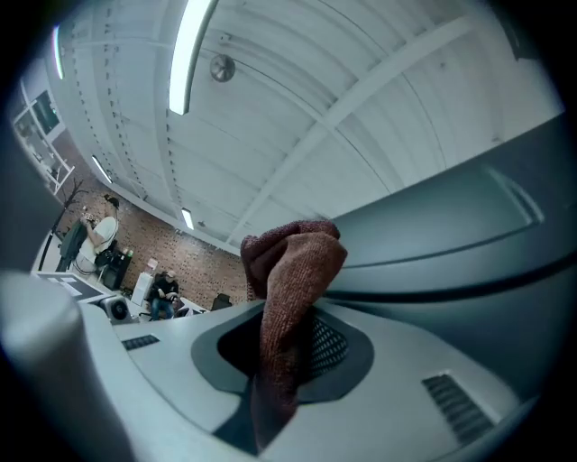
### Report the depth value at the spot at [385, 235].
Approx. 11.6 cm.

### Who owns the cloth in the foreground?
The photo can't tell us who owns the cloth.

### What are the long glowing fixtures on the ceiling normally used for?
Lighting the room

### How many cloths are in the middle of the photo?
There is one cloth.

